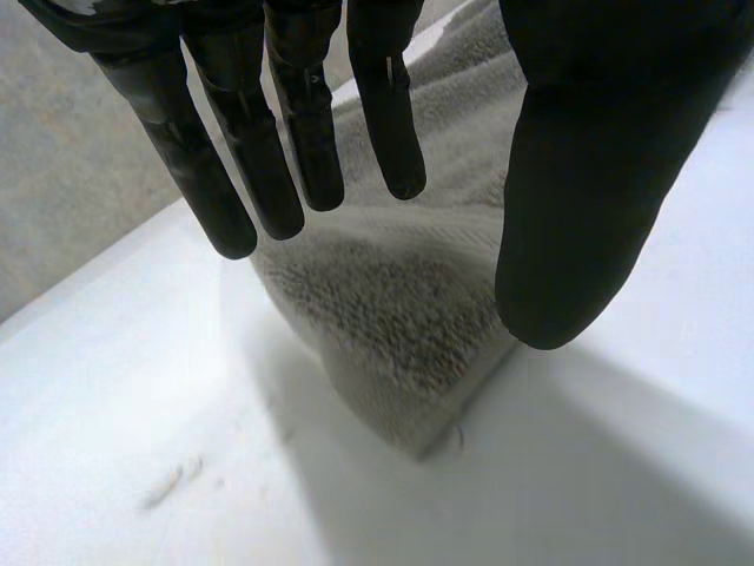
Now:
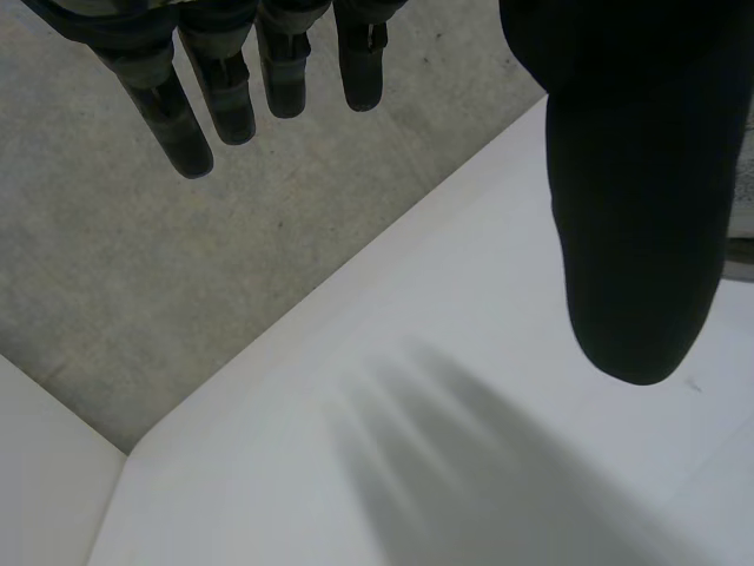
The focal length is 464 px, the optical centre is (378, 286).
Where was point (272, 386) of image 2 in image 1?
[127, 267]
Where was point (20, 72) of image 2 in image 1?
out of view
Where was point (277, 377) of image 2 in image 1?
[133, 261]
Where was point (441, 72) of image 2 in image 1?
out of view
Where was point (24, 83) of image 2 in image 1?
out of view
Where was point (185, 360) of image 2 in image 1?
[49, 249]
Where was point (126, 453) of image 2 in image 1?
out of view
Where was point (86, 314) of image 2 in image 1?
out of view
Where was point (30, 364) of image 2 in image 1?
out of view
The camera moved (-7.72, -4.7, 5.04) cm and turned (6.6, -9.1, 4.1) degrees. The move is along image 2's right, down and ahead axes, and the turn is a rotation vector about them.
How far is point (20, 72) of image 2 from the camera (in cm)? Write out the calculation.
Same point in image 1: out of view, so can't triangulate
Depth ≈ 51.6 cm
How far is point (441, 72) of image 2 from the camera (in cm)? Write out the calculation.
Same point in image 1: out of view, so can't triangulate
Depth ≈ 66.8 cm
